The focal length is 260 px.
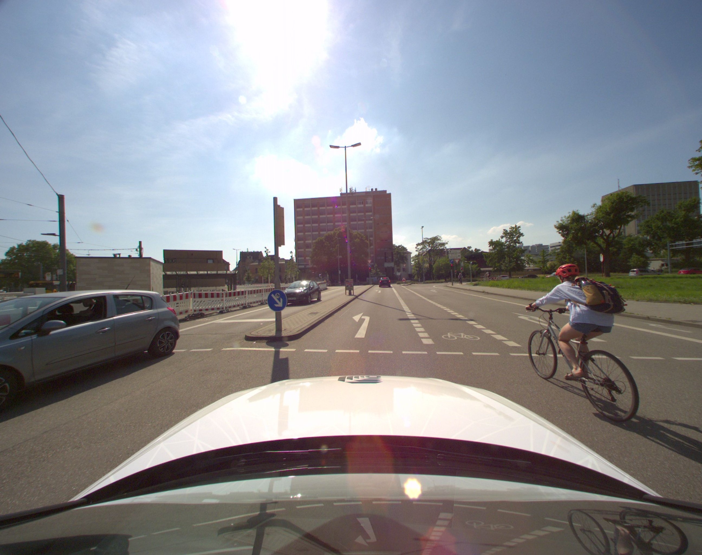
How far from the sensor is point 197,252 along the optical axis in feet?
154

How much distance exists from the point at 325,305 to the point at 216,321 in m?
4.98

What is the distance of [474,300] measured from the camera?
16149 mm

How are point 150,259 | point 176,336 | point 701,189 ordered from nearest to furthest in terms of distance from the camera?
point 176,336
point 150,259
point 701,189

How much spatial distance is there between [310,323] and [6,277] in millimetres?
40245

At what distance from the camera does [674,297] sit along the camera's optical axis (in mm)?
11295

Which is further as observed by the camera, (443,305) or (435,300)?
(435,300)

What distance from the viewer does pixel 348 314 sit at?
11.0 meters

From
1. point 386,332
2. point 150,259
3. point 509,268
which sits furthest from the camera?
point 509,268

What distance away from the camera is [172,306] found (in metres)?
5.94

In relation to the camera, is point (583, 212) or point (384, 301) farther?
point (583, 212)

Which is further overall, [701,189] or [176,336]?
[701,189]

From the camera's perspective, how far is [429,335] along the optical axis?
6.73 meters

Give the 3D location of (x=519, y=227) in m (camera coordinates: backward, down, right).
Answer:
(-76.17, -13.94, 47.39)

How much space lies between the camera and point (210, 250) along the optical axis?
4804 cm

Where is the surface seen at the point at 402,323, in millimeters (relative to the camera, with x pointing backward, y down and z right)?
(-8599, 1528, 1525)

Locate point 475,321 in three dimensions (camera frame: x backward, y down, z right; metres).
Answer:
(-8.74, 1.50, 4.00)

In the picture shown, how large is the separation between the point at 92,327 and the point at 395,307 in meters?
11.0

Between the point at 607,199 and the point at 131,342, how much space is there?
47.9 m

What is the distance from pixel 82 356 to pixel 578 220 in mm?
48006

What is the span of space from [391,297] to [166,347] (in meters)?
15.7

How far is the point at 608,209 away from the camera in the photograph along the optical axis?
109 ft

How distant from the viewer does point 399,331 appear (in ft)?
23.7
